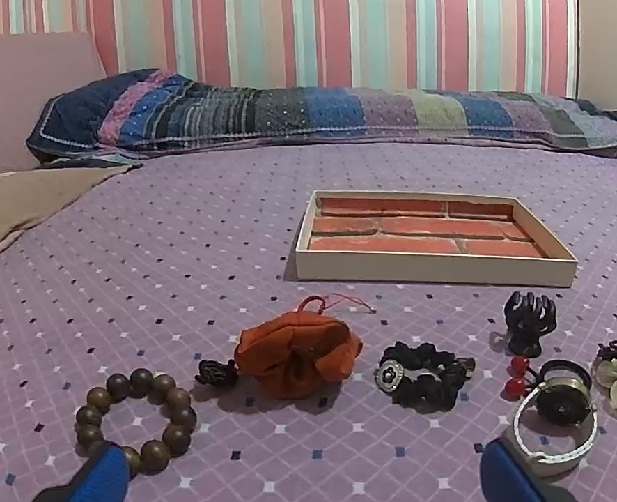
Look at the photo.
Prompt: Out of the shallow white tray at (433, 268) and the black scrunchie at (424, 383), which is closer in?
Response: the black scrunchie

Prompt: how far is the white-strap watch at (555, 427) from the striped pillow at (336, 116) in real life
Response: about 1157 mm

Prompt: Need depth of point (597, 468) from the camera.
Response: about 217 mm

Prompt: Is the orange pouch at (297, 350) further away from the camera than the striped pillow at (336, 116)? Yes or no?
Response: no

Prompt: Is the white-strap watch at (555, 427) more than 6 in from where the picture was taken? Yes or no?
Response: yes

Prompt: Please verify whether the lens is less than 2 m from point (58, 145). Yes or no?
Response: yes

